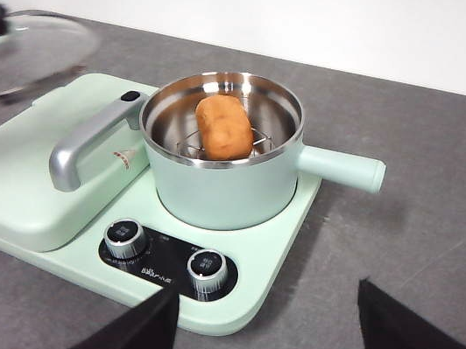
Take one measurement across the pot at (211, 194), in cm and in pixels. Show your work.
Physical size ≈ 15.4 cm
Edges: (242, 72), (279, 210)
Size in pixels = √((279 − 242)² + (210 − 72)²) = 143 px
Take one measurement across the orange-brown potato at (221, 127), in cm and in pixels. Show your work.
Physical size ≈ 4.8 cm
Edges: (200, 133), (249, 121)
Size in pixels = √((249 − 200)² + (133 − 121)²) = 50 px
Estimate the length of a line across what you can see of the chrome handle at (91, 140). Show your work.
Physical size ≈ 13.0 cm
Edges: (51, 181), (141, 92)
Size in pixels = √((141 − 51)² + (181 − 92)²) = 127 px
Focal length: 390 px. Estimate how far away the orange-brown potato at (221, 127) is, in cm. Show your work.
Distance = focal length × physical size / size in pixels = 390 × 4.8 / 50 = 37.4 cm
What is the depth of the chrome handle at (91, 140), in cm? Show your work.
Distance = focal length × physical size / size in pixels = 390 × 13.0 / 127 = 39.9 cm
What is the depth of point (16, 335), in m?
0.363
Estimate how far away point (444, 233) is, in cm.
46.1
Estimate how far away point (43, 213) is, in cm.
35.2
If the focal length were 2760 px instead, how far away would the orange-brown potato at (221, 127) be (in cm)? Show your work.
Distance = focal length × physical size / size in pixels = 2760 × 4.8 / 50 = 265.0 cm
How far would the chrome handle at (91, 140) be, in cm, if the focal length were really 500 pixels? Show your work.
Distance = focal length × physical size / size in pixels = 500 × 13.0 / 127 = 51.2 cm
